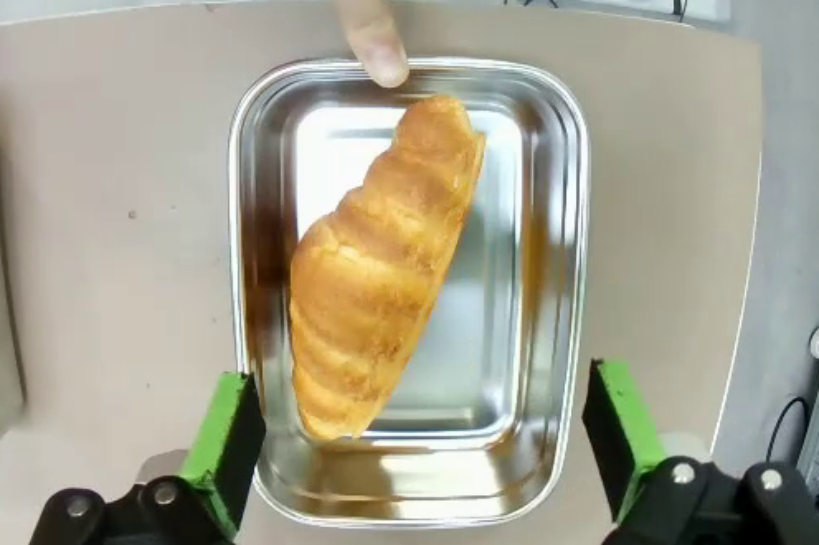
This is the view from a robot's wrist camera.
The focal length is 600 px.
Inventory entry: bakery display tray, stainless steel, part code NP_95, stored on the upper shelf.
In the real world, how wide is the bread seen at (x=380, y=271)? Around 0.049 m, I'd say.
What is the true 3D distance from the bread seen at (x=380, y=271) to the container seen at (x=553, y=303)? Straight line: 0.079 m.
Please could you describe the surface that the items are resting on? They are resting on a plain, beige or light brown tabletop.
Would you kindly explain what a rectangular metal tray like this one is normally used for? It is normally used for holding, serving or storing food.
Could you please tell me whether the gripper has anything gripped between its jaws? The jaws are open on either side of the metal tray and do not appear to be gripping anything.
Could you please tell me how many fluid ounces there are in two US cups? There are 16 US fluid ounces in two US cups.
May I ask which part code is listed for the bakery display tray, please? The part code is NP_95.
Tell me which of the container seen at (x=553, y=303) and the bread seen at (x=380, y=271) is more distant from the lens. It's the container.
